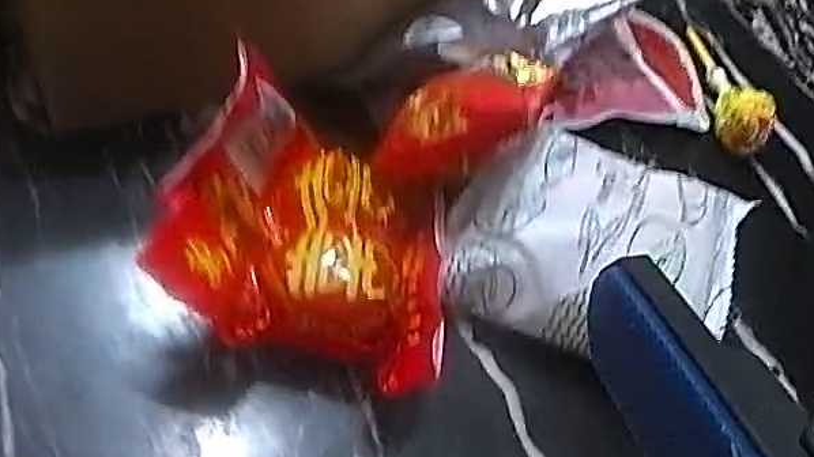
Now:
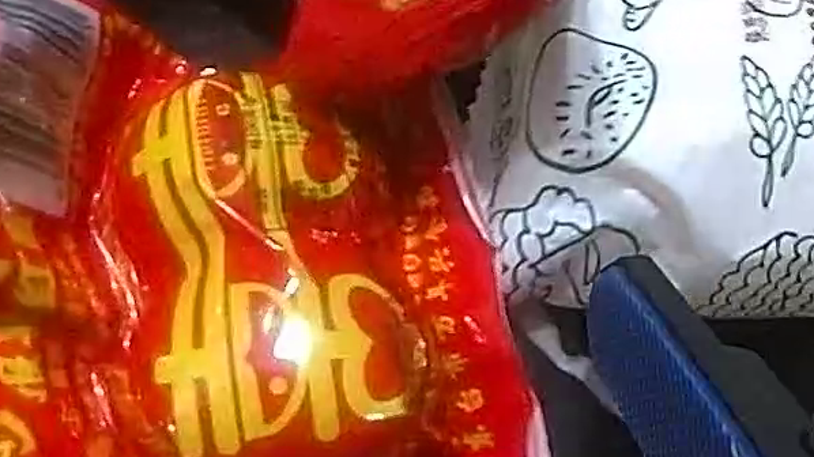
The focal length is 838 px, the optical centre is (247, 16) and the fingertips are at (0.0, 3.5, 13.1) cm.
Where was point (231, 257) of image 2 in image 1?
[329, 224]
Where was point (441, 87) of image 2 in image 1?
[441, 190]
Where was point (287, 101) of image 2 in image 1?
[369, 173]
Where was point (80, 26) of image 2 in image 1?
[288, 117]
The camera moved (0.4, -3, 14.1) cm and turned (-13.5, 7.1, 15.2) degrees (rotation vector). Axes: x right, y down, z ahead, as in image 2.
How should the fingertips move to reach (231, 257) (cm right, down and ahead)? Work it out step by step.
In image 1: (329, 224)
Lens distortion: small
Corrected for the turn = (329, 224) rotated by (13.5, -7.1, -15.2) degrees = (249, 10)
Disparity in y = 10 - 257 = -247 px
Pixels from centre = 10 - 16 = -6 px
Depth = (focal length * move down - pixels from centre * move ahead) / disparity = (838 * (-3) - (-6) * 14.1) / (-247) = (-2514 - (-84.6)) / (-247) = -2429.4 / (-247) = 9.8 cm
Right of the camera = (x - centre x) * depth / focal length = (231 - 247) * 9.8 / 838 = -0.2 cm
Down from the camera = (y - centre y) * depth / focal length = (257 - 16) * 9.8 / 838 = 2.8 cm
From the fingertips = (right, down, depth) - fingertips = (-0.2, 2.8, 9.8) - (0.0, 3.5, 13.1) = (-0.2, -0.7, -3.3) cm
Would closing now pinch that exact spot? maybe
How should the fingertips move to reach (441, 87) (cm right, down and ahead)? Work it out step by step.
In image 1: (441, 190)
Lens distortion: small
Corrected for the turn = (441, 190) rotated by (13.5, -7.1, -15.2) degrees = (344, -51)
Disparity in y = -51 - 87 = -138 px
Pixels from centre = -51 - 16 = -67 px
Depth = (focal length * move down - pixels from centre * move ahead) / disparity = (838 * (-3) - (-67) * 14.1) / (-138) = (-2514 - (-944.7)) / (-138) = -1569.3 / (-138) = 11.4 cm
Right of the camera = (x - centre x) * depth / focal length = (441 - 247) * 11.4 / 838 = 2.6 cm
Down from the camera = (y - centre y) * depth / focal length = (87 - 16) * 11.4 / 838 = 1.0 cm
From the fingertips = (right, down, depth) - fingertips = (2.6, 1.0, 11.4) - (0.0, 3.5, 13.1) = (2.6, -2.5, -1.7) cm
Would closing now pinch that exact spot? no
